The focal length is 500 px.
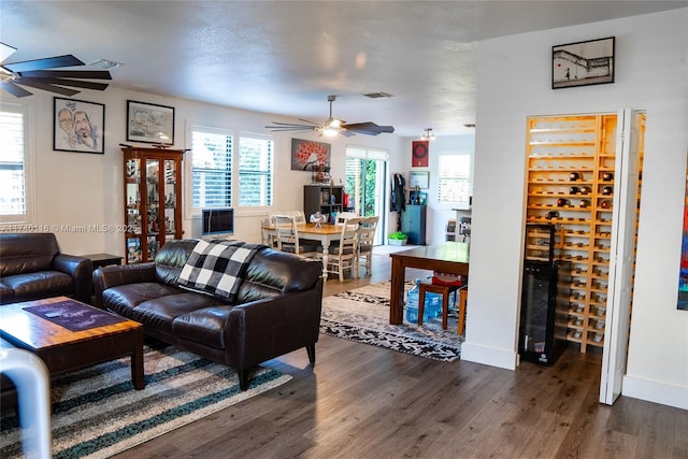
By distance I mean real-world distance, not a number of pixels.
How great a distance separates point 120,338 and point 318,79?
331 cm

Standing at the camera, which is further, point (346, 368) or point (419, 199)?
point (419, 199)

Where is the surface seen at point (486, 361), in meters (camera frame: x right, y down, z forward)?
(1.10, 1.02, 3.88)

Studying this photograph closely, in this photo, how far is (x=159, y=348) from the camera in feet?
13.1

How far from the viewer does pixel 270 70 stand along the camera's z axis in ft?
16.1

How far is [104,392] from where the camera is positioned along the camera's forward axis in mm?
3158

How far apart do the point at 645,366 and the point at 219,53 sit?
400cm

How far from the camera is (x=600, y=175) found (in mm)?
4023

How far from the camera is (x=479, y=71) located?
379 cm

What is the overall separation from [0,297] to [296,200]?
16.6 feet

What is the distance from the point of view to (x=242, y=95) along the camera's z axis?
20.8 feet

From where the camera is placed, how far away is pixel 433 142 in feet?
36.8

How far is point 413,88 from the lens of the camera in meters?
5.71

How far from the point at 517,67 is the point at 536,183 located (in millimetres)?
1120

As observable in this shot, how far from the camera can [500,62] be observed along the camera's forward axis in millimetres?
3693

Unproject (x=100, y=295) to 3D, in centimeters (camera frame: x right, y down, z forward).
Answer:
(-205, 55, 423)

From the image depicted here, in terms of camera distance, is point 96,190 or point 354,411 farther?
point 96,190

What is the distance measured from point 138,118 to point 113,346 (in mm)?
4150

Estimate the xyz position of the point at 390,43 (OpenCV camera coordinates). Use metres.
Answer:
(0.36, -1.44, 3.89)

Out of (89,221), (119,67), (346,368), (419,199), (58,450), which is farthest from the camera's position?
(419,199)

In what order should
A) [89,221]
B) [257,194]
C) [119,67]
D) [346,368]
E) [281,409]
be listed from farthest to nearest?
1. [257,194]
2. [89,221]
3. [119,67]
4. [346,368]
5. [281,409]

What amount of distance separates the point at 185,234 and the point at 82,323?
3955 millimetres
